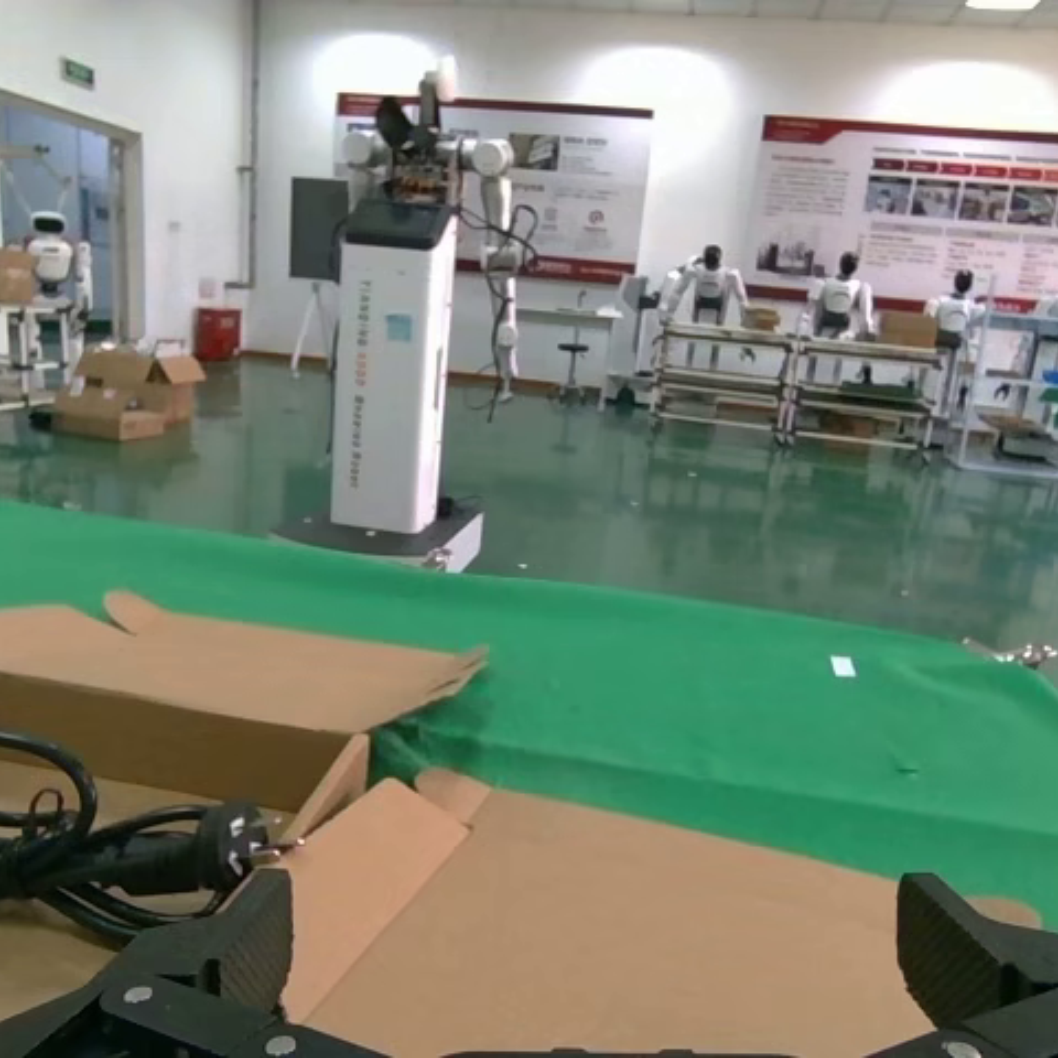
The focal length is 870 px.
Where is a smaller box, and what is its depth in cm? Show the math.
Location: (904, 329)
Endpoints: (880, 329), (935, 329)
Span in the image = 935 - 880 = 55 px
Actual span ≈ 34.6 cm
Depth = focal length · actual span / span in the image = 870 · 34.6 / 55 = 547.3 cm
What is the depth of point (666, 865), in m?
0.43
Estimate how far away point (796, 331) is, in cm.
596.7
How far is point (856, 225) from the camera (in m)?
6.08
